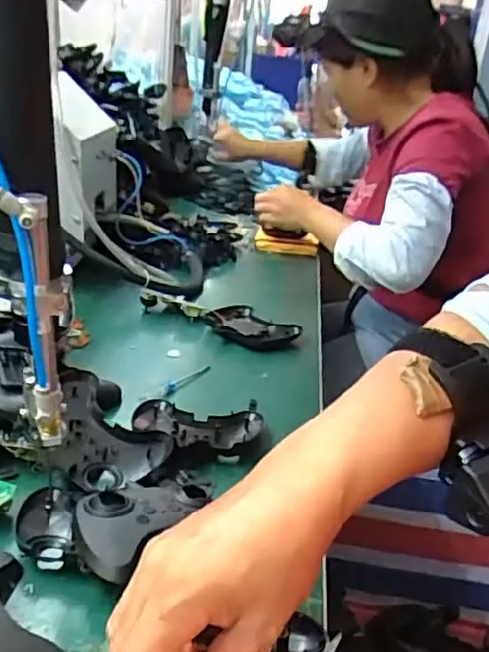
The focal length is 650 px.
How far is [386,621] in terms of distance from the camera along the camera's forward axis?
52.16 inches

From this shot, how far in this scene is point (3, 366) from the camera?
581 mm

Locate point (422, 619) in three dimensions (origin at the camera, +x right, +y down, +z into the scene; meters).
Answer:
(0.378, 0.623, 1.326)

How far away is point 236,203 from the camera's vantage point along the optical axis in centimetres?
157.2

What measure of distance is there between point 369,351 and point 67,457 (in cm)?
86.4

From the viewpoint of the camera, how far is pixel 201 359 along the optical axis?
0.781 meters

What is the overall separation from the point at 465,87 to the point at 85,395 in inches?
35.37

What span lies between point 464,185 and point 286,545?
960 millimetres

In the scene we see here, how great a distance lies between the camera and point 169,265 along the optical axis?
3.574 ft

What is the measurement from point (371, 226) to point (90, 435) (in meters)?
0.658

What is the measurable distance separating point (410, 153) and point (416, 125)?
6.1cm

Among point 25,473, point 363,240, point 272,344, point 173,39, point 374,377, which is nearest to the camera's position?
point 374,377

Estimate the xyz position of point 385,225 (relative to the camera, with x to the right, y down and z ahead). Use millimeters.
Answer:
(221, -155, 1047)

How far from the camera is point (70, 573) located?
0.431m

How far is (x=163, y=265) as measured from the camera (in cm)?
108.5

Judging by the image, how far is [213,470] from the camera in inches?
22.02

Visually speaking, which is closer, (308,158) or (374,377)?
(374,377)

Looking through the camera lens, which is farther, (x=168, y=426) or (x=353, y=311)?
(x=353, y=311)

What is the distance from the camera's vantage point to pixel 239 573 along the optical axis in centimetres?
25.8

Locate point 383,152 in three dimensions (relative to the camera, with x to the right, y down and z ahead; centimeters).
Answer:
(24.3, -29.9, 118.5)

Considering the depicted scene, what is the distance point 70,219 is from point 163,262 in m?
0.207

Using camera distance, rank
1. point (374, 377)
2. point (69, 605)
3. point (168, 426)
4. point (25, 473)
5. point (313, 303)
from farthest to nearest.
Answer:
point (313, 303), point (168, 426), point (25, 473), point (69, 605), point (374, 377)

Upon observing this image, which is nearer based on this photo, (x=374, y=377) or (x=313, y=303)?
(x=374, y=377)
